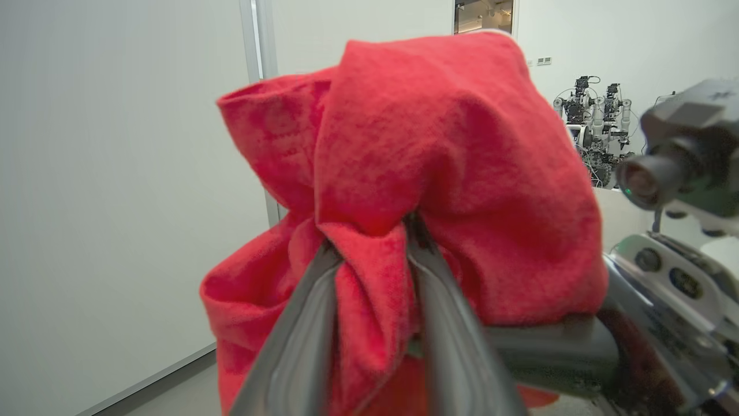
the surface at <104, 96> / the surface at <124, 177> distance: 0.156 m.
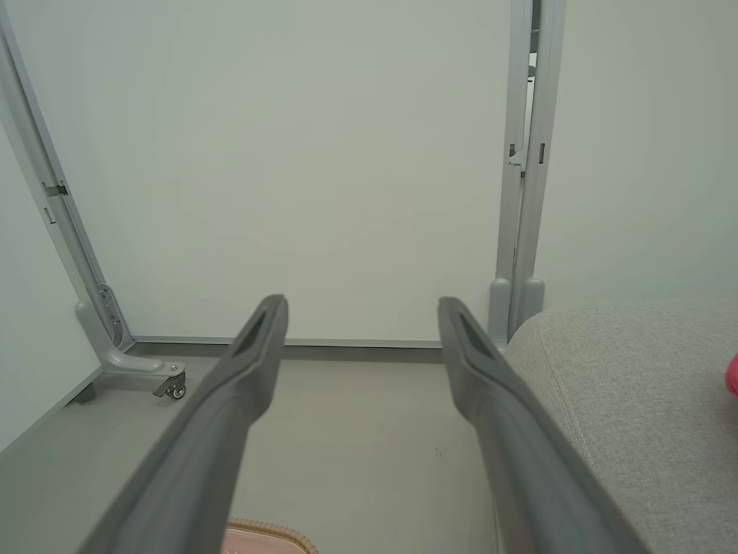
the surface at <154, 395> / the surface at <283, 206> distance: 0.567 m.
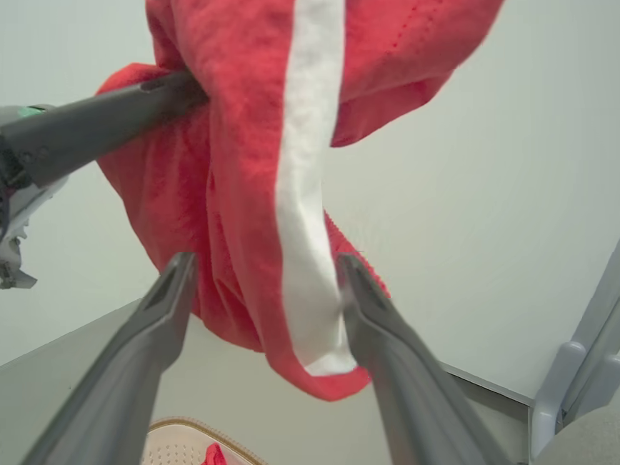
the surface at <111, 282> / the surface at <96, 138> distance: 0.822 m.
